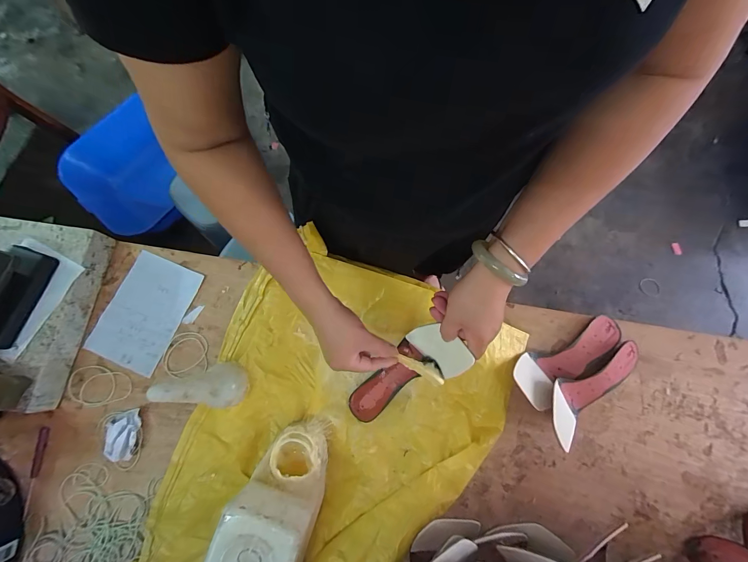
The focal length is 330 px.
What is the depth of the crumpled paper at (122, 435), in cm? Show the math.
Endpoints: (125, 411), (121, 462)
Physical size ≈ 8.2 cm
Apparent size = √((125 − 121)² + (462 − 411)²) = 51 px
Distance from the camera = focal length × physical size ÷ apparent size = 330 × 8.2 ÷ 51 = 53.1 cm
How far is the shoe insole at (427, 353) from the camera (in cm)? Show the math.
Endpoints: (348, 404), (464, 343)
Physical size ≈ 19.9 cm
Apparent size = √((464 − 348)² + (404 − 343)²) = 131 px
Distance from the camera = focal length × physical size ÷ apparent size = 330 × 19.9 ÷ 131 = 50.1 cm
